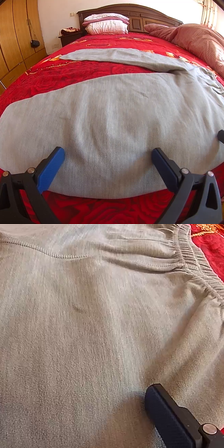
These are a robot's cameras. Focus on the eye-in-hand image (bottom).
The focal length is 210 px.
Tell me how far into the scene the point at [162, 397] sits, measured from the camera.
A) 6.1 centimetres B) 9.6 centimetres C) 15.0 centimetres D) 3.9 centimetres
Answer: B
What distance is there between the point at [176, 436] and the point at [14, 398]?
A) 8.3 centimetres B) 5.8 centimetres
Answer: A
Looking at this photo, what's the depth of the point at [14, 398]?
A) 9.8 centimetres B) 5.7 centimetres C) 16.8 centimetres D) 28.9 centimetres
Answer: A
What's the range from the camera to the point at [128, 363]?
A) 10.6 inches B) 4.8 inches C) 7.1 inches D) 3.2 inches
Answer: B
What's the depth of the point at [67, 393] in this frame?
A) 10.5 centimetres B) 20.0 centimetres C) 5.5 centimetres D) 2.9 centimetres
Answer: A
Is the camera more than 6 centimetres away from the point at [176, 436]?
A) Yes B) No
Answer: A
